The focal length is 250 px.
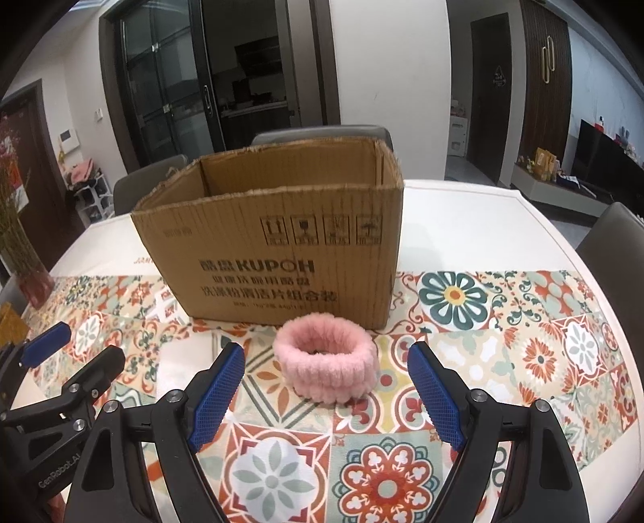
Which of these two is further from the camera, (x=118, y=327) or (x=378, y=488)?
(x=118, y=327)

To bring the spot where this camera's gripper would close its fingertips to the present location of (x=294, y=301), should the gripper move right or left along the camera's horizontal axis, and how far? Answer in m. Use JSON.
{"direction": "left", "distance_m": 0.028}

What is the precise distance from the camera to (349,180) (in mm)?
272

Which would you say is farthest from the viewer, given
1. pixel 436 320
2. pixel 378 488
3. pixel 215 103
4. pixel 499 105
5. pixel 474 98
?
pixel 474 98

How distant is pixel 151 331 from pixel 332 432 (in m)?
0.25

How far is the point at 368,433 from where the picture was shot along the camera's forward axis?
0.17 m

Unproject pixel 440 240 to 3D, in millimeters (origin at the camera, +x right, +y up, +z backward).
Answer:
(169, 54, -336)

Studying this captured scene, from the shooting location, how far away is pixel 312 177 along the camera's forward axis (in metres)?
0.28

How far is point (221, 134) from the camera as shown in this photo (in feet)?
4.00

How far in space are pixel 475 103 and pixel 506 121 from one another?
0.84 meters

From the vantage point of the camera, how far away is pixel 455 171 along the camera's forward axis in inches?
93.83

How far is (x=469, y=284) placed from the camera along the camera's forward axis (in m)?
0.27

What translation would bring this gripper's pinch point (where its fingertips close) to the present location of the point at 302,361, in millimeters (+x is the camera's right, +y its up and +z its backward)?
(-18, -24, -41)

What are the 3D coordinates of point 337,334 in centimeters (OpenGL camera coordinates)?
(0.9, -4.4, -18.8)

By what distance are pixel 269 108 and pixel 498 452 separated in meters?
3.39

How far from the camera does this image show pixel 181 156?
55.0cm

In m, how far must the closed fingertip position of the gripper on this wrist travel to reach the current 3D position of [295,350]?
0.06

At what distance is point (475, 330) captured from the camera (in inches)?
8.83

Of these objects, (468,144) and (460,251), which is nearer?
(460,251)

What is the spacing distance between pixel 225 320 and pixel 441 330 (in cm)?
23.1

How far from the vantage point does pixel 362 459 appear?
153 millimetres

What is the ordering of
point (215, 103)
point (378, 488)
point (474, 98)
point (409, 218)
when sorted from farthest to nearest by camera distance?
1. point (474, 98)
2. point (215, 103)
3. point (409, 218)
4. point (378, 488)

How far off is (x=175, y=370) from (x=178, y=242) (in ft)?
0.45

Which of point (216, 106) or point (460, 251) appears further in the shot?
point (216, 106)

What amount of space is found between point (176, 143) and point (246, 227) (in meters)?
1.67

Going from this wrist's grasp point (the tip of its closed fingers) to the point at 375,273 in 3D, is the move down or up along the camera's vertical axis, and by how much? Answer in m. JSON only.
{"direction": "up", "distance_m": 0.039}

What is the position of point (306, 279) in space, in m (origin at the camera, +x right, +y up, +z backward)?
(-0.015, -0.001, -0.193)
